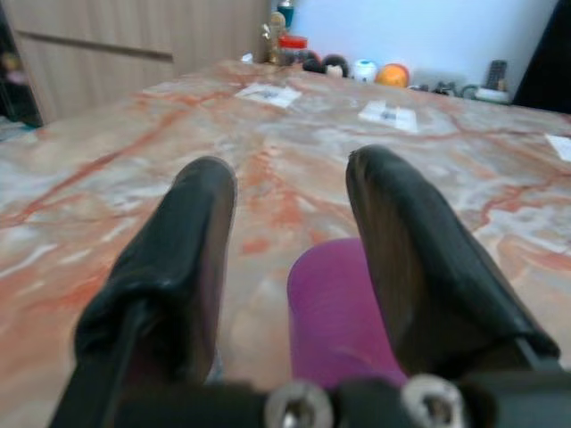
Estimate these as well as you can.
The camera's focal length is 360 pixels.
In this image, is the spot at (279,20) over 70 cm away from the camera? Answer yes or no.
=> Yes
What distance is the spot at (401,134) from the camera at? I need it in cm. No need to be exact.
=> 56 cm
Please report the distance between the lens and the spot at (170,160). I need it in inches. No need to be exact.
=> 17 in
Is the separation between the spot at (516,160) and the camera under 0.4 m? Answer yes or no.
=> No
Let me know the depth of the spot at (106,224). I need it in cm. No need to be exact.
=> 31 cm
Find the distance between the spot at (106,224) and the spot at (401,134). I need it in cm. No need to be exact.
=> 44 cm
